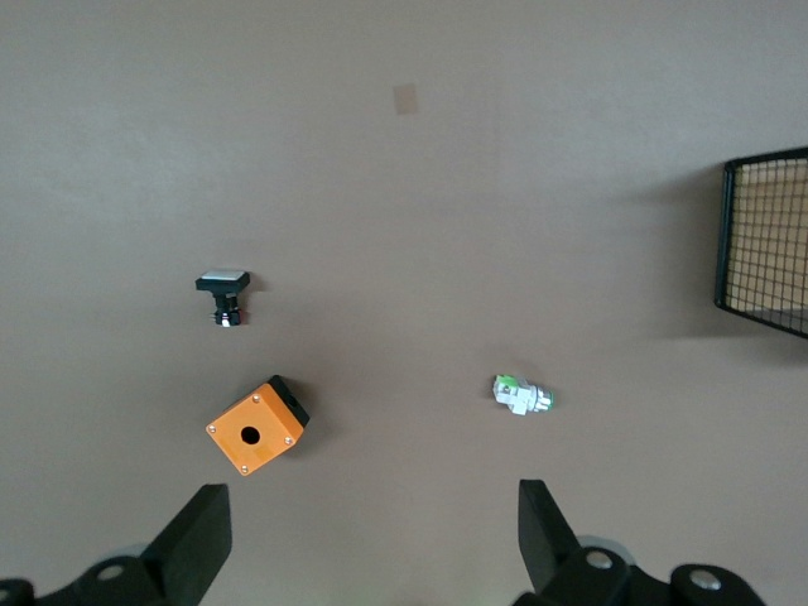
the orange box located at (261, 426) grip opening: 3.7 inches
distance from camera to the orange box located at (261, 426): 20.8 inches
